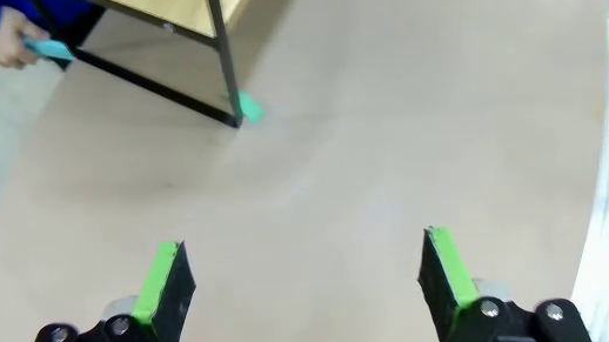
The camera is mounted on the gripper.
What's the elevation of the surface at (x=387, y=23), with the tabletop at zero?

0.0cm

